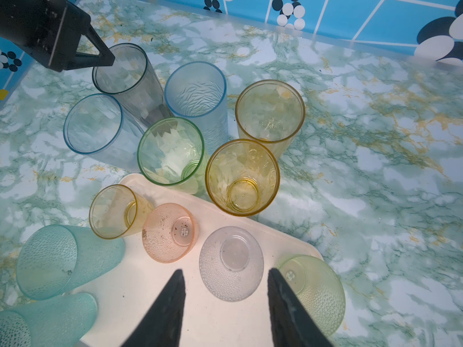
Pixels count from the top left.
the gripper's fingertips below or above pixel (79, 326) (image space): above
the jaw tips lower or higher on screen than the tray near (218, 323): higher
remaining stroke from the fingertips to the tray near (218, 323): 4.1 in
